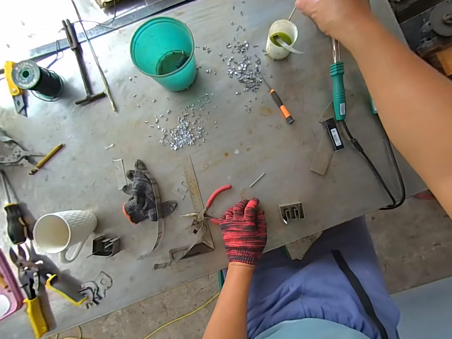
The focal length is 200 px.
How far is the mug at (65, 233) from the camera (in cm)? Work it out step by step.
Opposite edges: (33, 227), (96, 227)
Actual size ≈ 14.9 cm
Size in the image = 96 - 33 = 63 px
Depth = focal length × actual size / size in the image = 200 × 14.9 / 63 = 47.3 cm
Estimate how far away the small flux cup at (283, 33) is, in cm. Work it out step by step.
Opposite edges: (281, 19), (281, 59)
Actual size ≈ 9.8 cm
Size in the image = 59 - 19 = 40 px
Depth = focal length × actual size / size in the image = 200 × 9.8 / 40 = 49.0 cm
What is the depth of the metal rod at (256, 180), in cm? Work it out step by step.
Opposite edges: (249, 187), (265, 172)
Actual size ≈ 5.4 cm
Size in the image = √((265 - 249)² + (187 - 172)²) = 22 px
Depth = focal length × actual size / size in the image = 200 × 5.4 / 22 = 49.1 cm
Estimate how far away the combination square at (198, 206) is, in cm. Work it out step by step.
Opposite edges: (186, 156), (209, 252)
Actual size ≈ 25.1 cm
Size in the image = √((209 - 186)² + (252 - 156)²) = 99 px
Depth = focal length × actual size / size in the image = 200 × 25.1 / 99 = 50.7 cm
